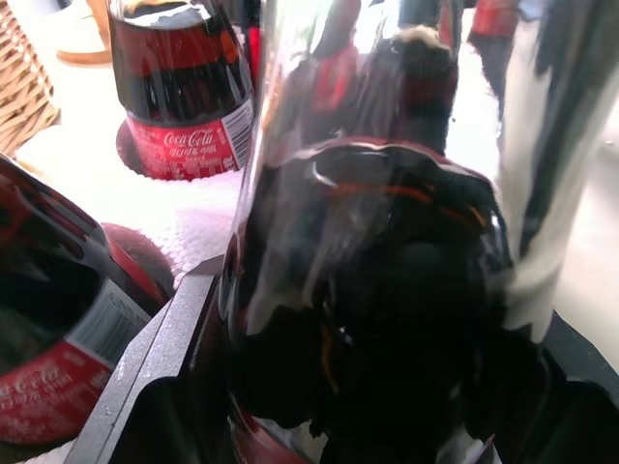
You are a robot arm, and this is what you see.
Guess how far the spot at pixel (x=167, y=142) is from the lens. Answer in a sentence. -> The image puts the spot at pixel (x=167, y=142) at a depth of 129 millimetres.
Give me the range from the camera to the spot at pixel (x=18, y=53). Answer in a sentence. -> The camera sees the spot at pixel (x=18, y=53) at a depth of 280 millimetres.
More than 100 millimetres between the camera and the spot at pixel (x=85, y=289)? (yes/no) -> no
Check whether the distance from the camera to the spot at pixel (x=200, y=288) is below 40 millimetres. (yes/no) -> no
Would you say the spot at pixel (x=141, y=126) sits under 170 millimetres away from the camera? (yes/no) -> yes
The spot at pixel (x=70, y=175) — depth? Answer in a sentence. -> The distance between the lens and the spot at pixel (x=70, y=175) is 139 millimetres.
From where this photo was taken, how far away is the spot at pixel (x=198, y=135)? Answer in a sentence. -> From where the picture was taken, the spot at pixel (x=198, y=135) is about 127 millimetres away.
